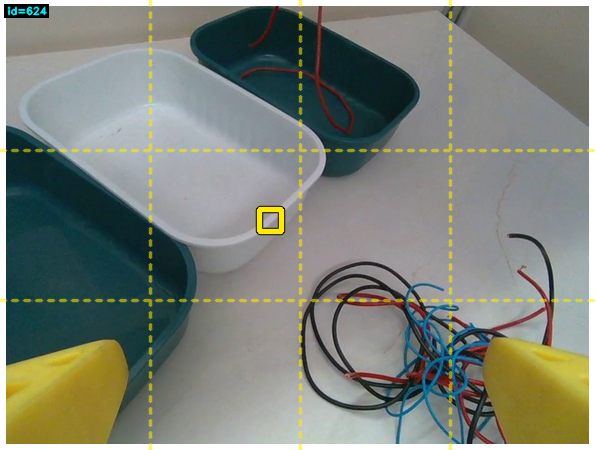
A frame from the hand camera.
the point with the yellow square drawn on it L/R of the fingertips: left
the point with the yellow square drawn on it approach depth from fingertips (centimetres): 16.6
